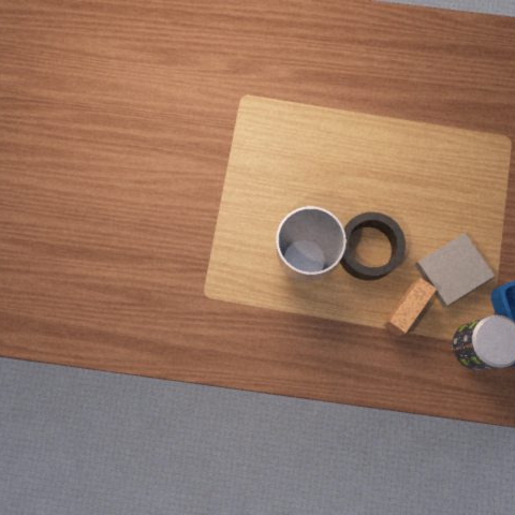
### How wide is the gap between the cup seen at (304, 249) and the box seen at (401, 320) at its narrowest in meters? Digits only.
0.116

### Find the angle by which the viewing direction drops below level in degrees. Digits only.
78

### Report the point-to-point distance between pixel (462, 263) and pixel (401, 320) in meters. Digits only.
0.147

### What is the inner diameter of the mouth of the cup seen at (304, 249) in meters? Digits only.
0.092

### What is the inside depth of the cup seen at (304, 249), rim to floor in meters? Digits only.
0.142

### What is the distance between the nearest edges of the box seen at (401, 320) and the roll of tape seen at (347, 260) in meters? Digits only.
0.038

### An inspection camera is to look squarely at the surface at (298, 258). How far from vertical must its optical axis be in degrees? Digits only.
0

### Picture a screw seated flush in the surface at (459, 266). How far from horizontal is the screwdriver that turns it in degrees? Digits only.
90

